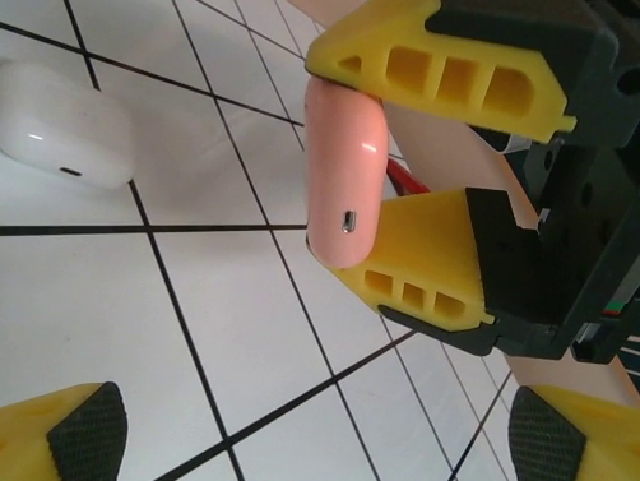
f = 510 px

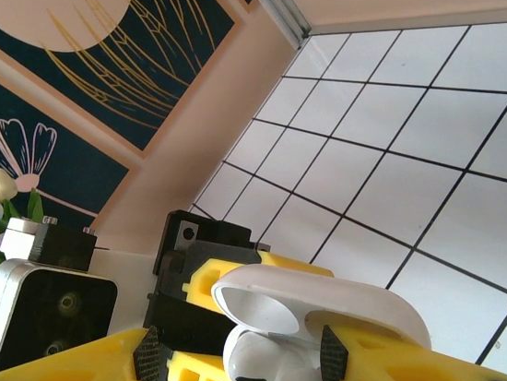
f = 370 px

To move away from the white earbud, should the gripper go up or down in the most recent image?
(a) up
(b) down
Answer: a
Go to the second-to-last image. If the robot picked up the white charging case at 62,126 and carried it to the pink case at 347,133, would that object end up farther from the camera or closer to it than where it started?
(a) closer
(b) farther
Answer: a
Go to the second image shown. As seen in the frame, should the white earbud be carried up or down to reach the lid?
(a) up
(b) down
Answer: a
